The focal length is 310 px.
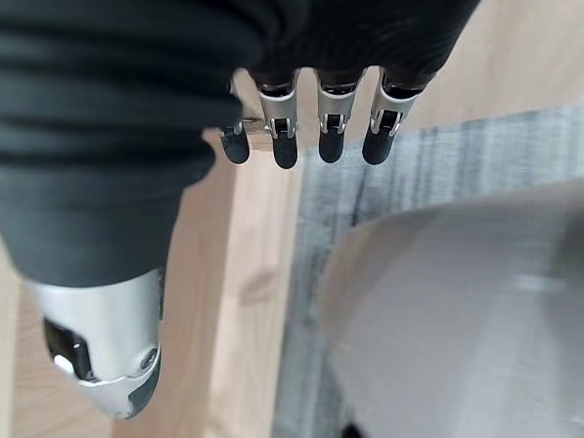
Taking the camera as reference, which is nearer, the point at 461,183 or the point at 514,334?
the point at 514,334

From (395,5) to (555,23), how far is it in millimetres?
332

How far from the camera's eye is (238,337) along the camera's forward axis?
1.953 feet

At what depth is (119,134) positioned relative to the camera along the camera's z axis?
0.141 ft

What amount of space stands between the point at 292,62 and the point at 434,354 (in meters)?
0.089

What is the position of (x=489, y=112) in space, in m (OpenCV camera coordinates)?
(0.283, -0.151, 0.474)

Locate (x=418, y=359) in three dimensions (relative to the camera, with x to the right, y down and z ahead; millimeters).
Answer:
(36, 40, 90)

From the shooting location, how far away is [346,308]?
0.366 feet

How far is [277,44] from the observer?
74 mm

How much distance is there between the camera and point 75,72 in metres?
0.038

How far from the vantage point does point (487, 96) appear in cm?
42.2

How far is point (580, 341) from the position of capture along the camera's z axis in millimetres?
69

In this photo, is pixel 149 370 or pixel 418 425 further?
pixel 418 425

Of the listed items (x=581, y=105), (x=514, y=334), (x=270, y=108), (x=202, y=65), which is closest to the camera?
(x=202, y=65)

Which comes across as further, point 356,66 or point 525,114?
point 525,114

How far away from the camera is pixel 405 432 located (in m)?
0.092

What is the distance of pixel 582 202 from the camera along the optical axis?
3.19 inches

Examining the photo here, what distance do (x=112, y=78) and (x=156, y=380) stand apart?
0.235 feet

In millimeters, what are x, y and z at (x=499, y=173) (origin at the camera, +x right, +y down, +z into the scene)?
(329, -71, 523)

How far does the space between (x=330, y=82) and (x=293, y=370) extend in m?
0.591

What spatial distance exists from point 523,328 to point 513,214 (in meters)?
0.030

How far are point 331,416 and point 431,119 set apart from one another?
0.540 metres

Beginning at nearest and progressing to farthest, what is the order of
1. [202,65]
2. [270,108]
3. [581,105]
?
[202,65] < [270,108] < [581,105]
